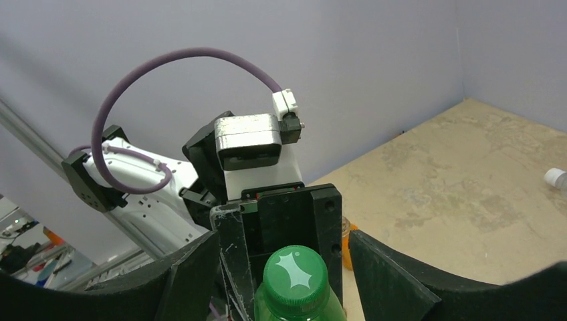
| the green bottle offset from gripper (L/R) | Right by 0.5 cm. |
